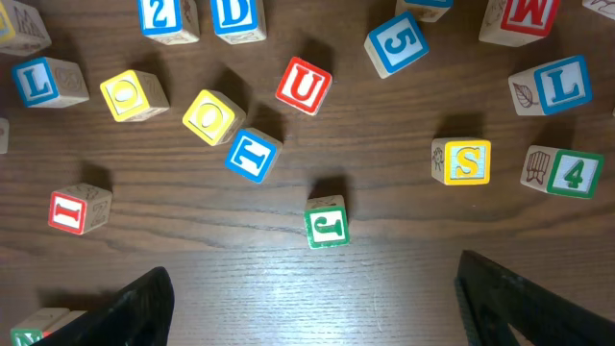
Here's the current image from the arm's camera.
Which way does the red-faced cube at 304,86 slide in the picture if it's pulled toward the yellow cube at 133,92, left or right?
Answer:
Left.
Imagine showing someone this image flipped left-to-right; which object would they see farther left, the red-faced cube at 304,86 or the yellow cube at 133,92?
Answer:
The red-faced cube.
